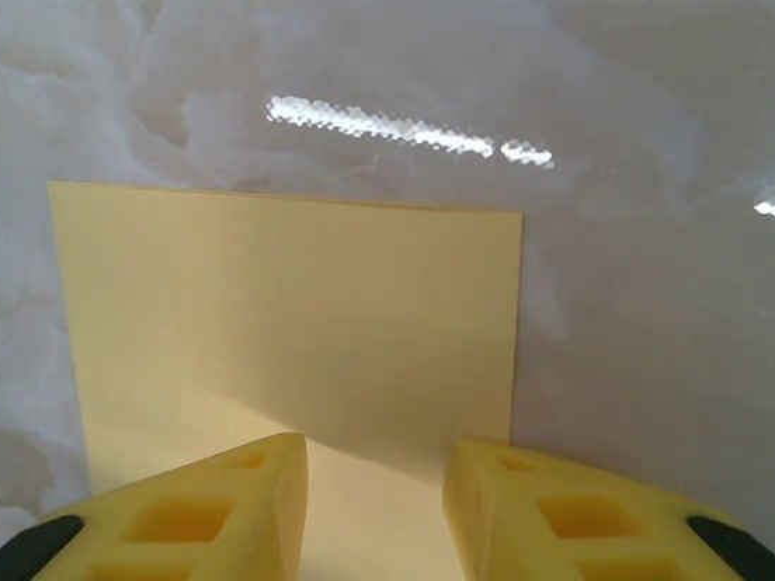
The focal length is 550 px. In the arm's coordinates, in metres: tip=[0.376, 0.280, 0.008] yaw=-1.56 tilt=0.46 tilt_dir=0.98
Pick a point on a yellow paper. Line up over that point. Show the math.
Yellow paper: at (235, 320)
Spot straight below the gripper: (393, 449)
Error right in the picture: about -0.031 m
Error up in the picture: about 0.020 m
Picture right, in the arm's axes = (cos(yaw), sin(yaw)) = (cos(-1.56), sin(-1.56)) = (0.011, -1.000)
Picture up, in the arm's axes = (-sin(yaw), cos(yaw)) = (1.000, 0.011)
Move = error right * picture right + error up * picture up = -0.031 * (0.011, -1.000) + 0.020 * (1.000, 0.011) = (0.020, 0.031) m
Goal = tip + move = (0.376, 0.280) + (0.020, 0.031) = (0.396, 0.311) m
Length of the move = sqrt(0.020^2 + 0.031^2) = 0.037 m
Already lined up (within 0.02 m)? 0.037 >= 0.02, so no
